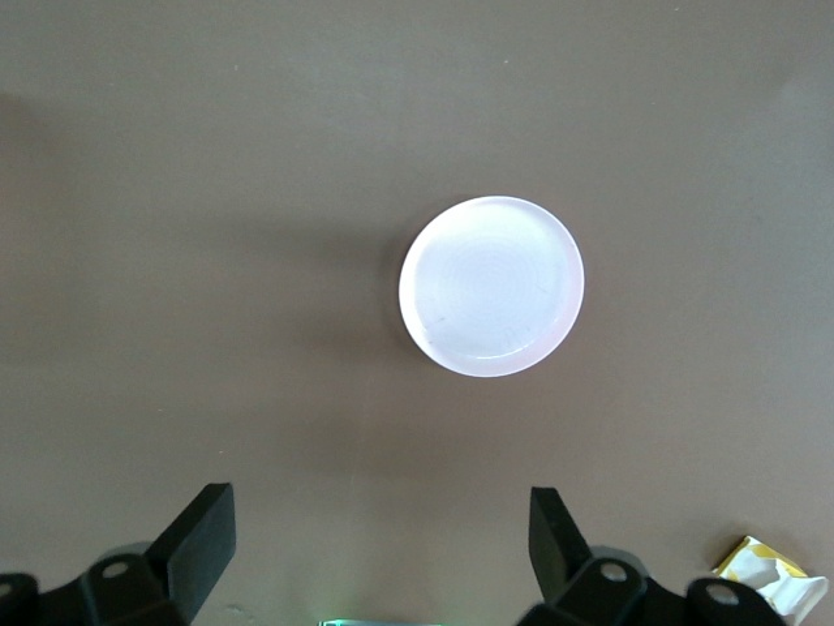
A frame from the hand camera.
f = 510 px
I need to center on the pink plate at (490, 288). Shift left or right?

right

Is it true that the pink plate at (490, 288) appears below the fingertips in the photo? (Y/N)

N

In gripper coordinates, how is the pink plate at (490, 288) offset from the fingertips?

85 millimeters to the right; 45 millimeters up; 354 millimeters forward

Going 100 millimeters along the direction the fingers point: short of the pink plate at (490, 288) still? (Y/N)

Y

